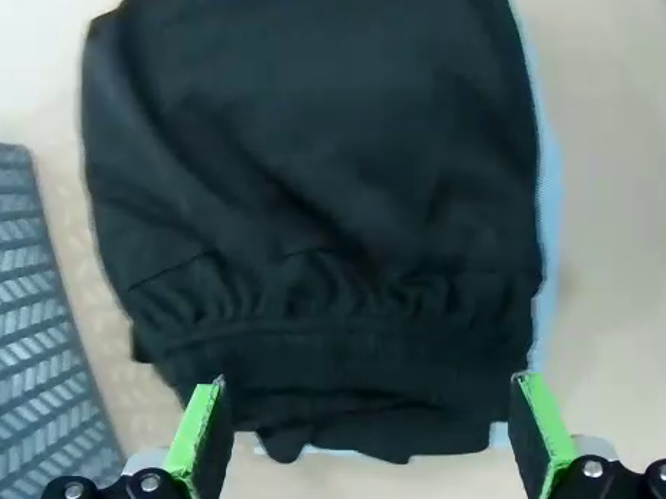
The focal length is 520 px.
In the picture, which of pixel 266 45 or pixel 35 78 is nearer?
pixel 266 45

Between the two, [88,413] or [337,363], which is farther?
[88,413]

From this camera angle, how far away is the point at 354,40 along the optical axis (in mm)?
169

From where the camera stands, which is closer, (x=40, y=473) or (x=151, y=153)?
(x=151, y=153)

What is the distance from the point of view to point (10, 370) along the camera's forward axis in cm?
24.8

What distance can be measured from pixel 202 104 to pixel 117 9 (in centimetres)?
7.2

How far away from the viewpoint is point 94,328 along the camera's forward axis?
31.2cm

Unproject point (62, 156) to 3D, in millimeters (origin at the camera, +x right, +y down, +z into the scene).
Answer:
(-176, -59, 302)

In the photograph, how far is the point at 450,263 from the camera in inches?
6.81

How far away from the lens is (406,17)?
0.165 meters

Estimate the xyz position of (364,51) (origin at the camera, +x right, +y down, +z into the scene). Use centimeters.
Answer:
(1.0, -6.8, 16.8)

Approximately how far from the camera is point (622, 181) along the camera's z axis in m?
0.236

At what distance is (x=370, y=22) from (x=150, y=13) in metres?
0.098

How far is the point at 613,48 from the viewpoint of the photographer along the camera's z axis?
0.226 metres

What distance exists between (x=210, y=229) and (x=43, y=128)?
0.198 m

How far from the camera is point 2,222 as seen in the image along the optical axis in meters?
0.269

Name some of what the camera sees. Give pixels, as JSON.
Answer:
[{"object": "pale denim", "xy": [544, 173]}]

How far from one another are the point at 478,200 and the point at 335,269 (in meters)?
0.057
